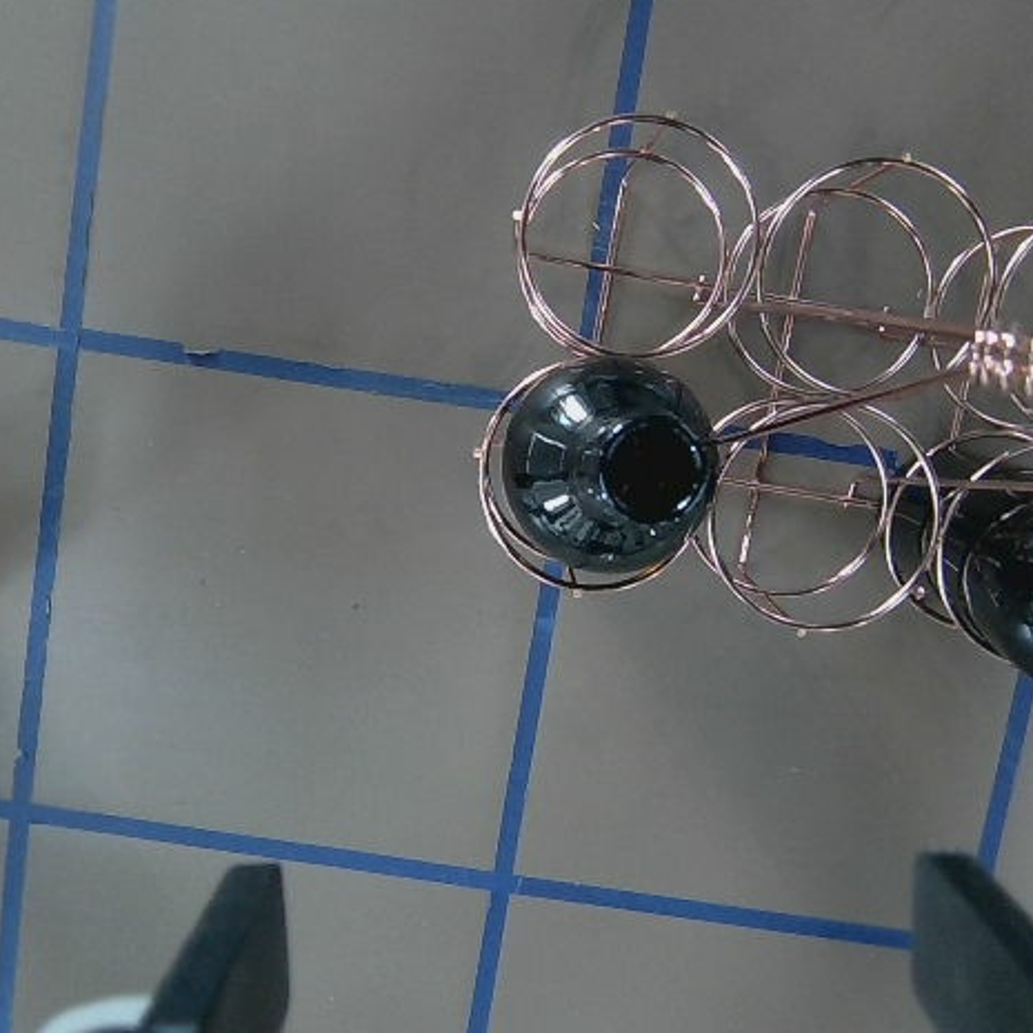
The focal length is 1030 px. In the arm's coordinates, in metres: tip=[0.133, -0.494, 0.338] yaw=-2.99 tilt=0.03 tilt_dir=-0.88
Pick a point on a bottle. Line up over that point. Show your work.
Bottle: pixel (607, 454)
Where the gripper would land: (554, 574)
Offset right in the image: about 0.009 m
Offset up in the image: about 0.064 m
Image right, in the arm's axes = (cos(yaw), sin(yaw)) = (cos(-2.99), sin(-2.99)) = (-0.989, -0.151)
Image up, in the arm's axes = (-sin(yaw), cos(yaw)) = (0.151, -0.989)
Move = offset right * image right + offset up * image up = 0.009 * (-0.989, -0.151) + 0.064 * (0.151, -0.989) = (0.001, -0.065) m
Goal = tip + move = (0.133, -0.494) + (0.001, -0.065) = (0.134, -0.559) m
Length of the move = sqrt(0.001^2 + (-0.065)^2) = 0.065 m
Lined up before the move (within 0.02 m)? 0.065 >= 0.02, so no
